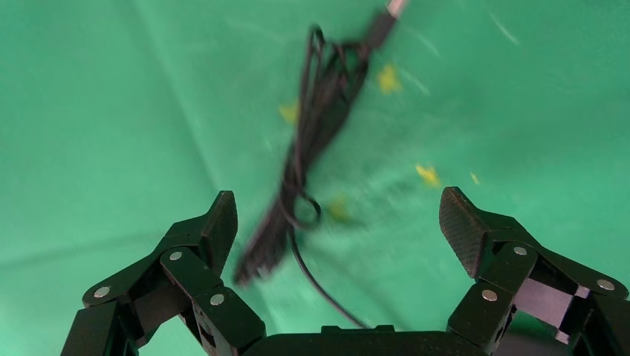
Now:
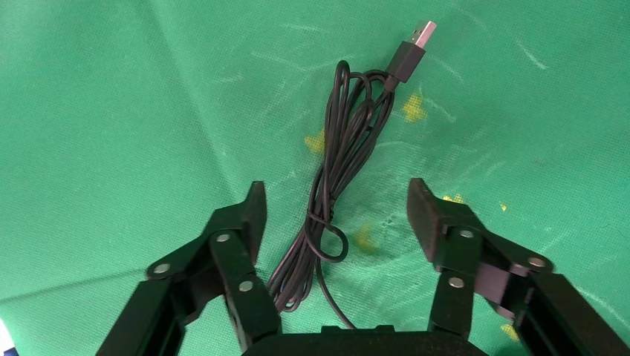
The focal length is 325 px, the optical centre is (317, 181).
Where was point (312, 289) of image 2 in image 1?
[285, 257]
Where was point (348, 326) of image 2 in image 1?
[321, 294]
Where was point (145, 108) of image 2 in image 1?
[118, 75]
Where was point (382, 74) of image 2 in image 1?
[357, 45]
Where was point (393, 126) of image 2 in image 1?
[367, 95]
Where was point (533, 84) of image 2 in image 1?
[505, 57]
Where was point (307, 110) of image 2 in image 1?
[282, 79]
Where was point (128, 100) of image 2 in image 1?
[100, 67]
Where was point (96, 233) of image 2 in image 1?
[68, 202]
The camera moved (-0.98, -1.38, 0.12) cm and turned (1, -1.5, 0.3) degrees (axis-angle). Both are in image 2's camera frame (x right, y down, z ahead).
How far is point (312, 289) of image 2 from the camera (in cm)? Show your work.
In image 1: (285, 257)
Lens distortion: small
With the camera's turn undone = (285, 257) rotated by (-1, 1.5, -0.3) degrees = (294, 263)
Disparity in y = 263 - 289 = -26 px
Pixels from centre = 263 - 181 = 82 px
Depth = (focal length × move down - pixels from centre × move ahead) / disparity = (325 × (-1.38) - 82 × 0.12) / (-26) = (-448.5 - 9.84) / (-26) = -458.34 / (-26) = 17.6 cm
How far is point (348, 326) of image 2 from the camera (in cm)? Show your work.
In image 1: (321, 294)
Lens distortion: small
With the camera's turn undone = (321, 294) rotated by (-1, 1.5, -0.3) degrees = (330, 300)
Disparity in y = 300 - 326 = -26 px
Pixels from centre = 300 - 181 = 119 px
Depth = (focal length × move down - pixels from centre × move ahead) / disparity = (325 × (-1.38) - 119 × 0.12) / (-26) = (-448.5 - 14.28) / (-26) = -462.78 / (-26) = 17.8 cm
